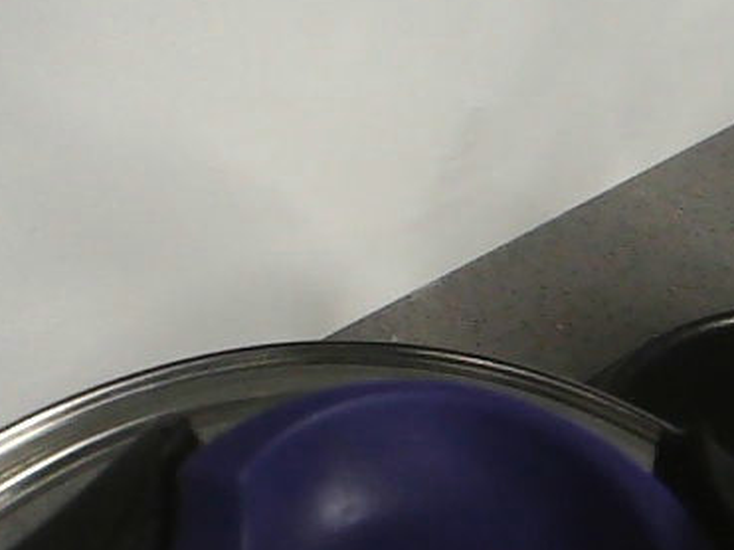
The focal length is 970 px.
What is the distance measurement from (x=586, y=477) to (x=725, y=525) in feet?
0.048

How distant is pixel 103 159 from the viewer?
354 mm

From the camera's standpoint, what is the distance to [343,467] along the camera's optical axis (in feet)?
0.343

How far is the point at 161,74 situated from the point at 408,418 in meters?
0.271

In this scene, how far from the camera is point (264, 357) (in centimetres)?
19.0

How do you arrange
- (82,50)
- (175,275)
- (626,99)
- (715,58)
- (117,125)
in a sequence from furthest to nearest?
(715,58), (626,99), (175,275), (117,125), (82,50)

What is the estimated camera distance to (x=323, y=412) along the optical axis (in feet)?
0.346

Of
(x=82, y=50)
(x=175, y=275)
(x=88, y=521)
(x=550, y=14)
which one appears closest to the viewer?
(x=88, y=521)

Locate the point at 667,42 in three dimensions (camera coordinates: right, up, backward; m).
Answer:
(0.174, 0.135, -0.551)

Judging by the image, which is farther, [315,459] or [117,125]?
[117,125]

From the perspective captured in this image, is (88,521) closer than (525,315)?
Yes

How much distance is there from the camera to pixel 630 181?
0.602m

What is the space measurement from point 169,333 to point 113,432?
320 millimetres

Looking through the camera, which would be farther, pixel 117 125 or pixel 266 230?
pixel 266 230

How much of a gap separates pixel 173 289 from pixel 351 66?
11.9 centimetres

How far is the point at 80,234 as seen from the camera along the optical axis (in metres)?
0.366

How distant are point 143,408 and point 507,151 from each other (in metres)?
0.362

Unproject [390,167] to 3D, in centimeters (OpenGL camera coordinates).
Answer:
(1.1, 5.1, -45.6)

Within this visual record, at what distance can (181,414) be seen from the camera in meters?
0.176

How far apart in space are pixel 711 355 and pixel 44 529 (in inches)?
10.04

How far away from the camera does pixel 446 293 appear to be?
20.43 inches

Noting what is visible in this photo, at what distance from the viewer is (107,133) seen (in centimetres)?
35.0

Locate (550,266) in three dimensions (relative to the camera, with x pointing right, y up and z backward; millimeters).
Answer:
(103, 5, -538)
